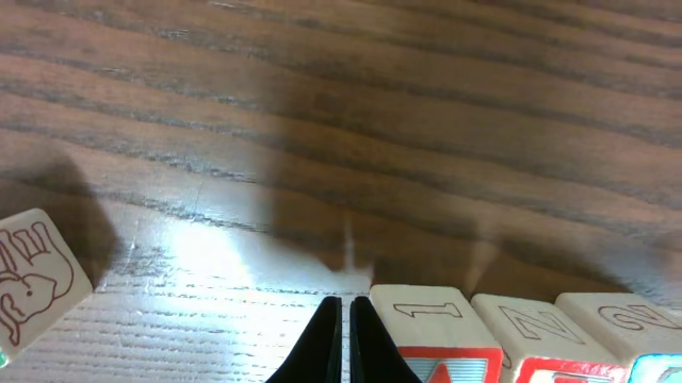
Quick one: depth of the point at (32,279)? 86 millimeters
Next, the distance between the point at (32,279) and pixel (227,295). 49 millimeters
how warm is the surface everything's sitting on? Can't tell its temperature from a photo.
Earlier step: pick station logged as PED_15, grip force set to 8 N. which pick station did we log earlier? The logged pick station was PED_15.
The block at (432,330) nearer to the lens than pixel (227,295)? (Y/N) Y
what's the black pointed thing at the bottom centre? That's the tips of the gripper.
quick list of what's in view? Four pale blocks, wooden surface, black gripper tips
